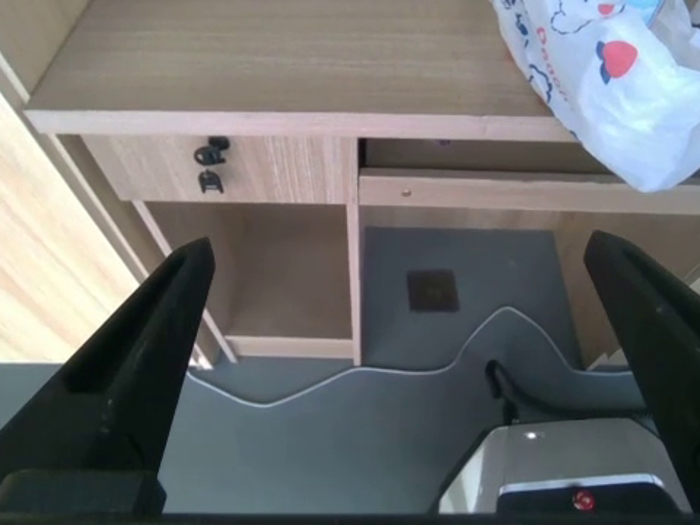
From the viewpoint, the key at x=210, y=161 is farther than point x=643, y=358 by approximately 382 mm.
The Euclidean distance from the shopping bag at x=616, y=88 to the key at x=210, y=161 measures 363 mm.
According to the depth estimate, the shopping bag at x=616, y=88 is 354 mm from the camera.
